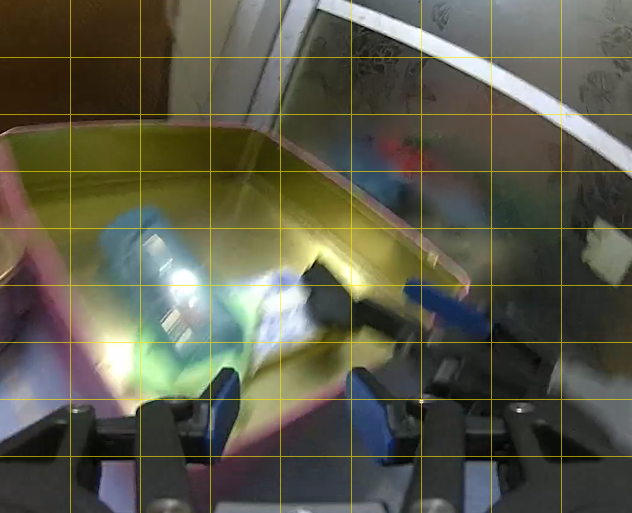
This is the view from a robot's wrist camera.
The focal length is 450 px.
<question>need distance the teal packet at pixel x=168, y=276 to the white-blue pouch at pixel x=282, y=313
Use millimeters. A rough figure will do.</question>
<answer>About 89 millimetres apart.</answer>
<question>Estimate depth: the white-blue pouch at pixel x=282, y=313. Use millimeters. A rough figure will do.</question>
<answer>The camera is 323 millimetres from the white-blue pouch at pixel x=282, y=313.</answer>
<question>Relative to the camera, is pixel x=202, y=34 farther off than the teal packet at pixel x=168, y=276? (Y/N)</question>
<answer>Y</answer>
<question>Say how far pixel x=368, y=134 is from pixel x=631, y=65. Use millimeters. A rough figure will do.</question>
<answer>Approximately 335 millimetres.</answer>
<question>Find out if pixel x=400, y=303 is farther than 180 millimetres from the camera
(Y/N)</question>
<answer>Y</answer>
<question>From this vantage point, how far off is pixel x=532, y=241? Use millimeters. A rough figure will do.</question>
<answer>The depth is 467 millimetres.</answer>
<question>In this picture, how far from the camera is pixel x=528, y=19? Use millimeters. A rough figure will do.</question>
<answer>I'd estimate 401 millimetres.</answer>
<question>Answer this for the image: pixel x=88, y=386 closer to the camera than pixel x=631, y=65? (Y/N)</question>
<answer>Y</answer>
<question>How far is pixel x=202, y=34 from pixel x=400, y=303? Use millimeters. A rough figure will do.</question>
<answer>Approximately 430 millimetres.</answer>
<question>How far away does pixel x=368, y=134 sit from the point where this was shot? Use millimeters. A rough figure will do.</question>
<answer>It's about 553 millimetres away.</answer>
